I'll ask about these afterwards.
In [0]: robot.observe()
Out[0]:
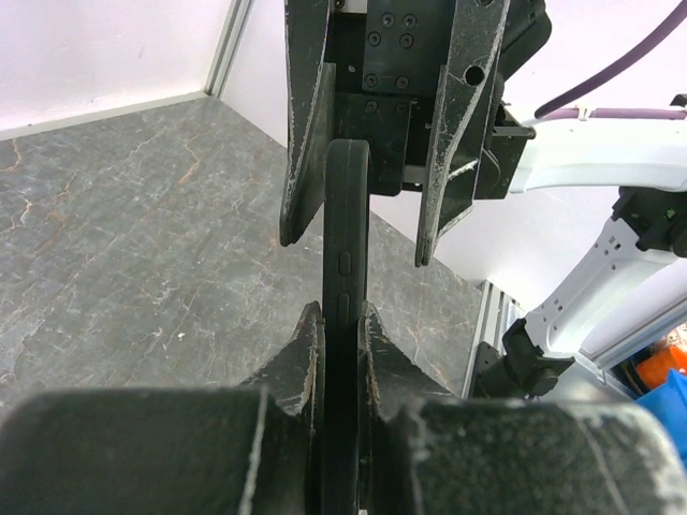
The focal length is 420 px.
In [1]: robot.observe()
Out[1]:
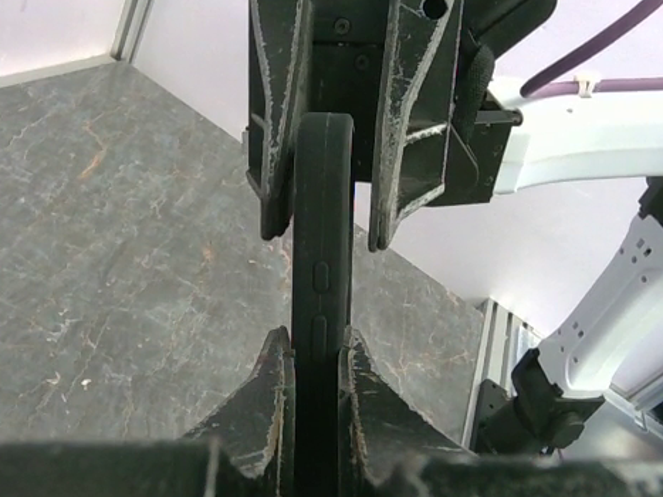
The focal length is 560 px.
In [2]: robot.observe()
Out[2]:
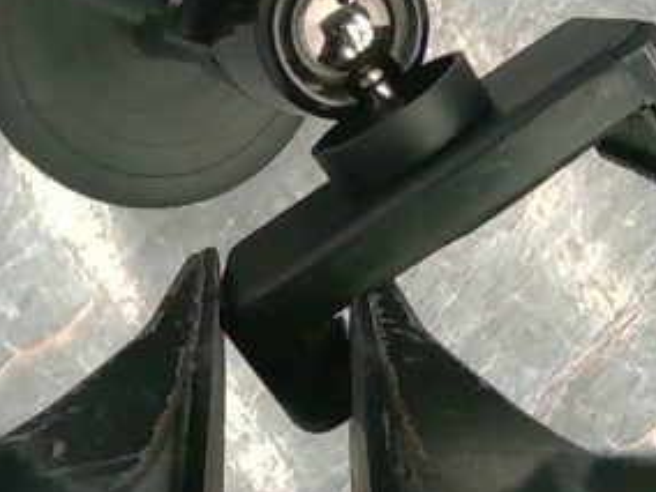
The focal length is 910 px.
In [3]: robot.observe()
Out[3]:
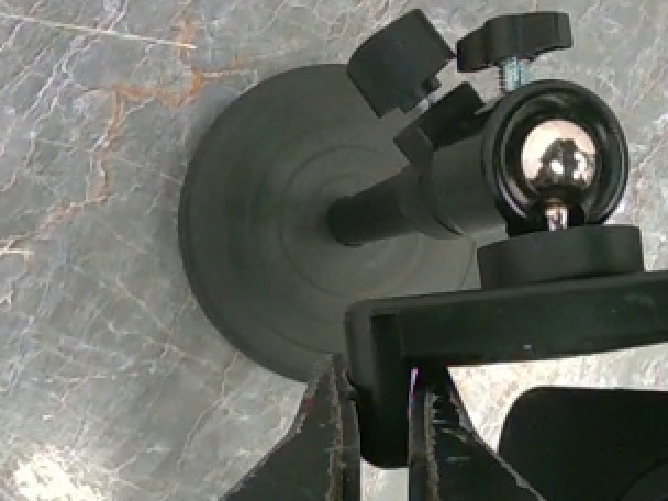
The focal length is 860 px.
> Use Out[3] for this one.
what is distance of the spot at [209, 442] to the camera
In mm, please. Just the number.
296
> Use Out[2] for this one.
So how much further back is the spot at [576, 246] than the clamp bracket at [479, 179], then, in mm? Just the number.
220
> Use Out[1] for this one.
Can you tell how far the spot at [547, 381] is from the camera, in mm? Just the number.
565
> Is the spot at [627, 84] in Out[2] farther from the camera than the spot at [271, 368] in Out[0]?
yes
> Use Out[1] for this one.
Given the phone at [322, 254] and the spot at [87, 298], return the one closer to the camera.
phone at [322, 254]
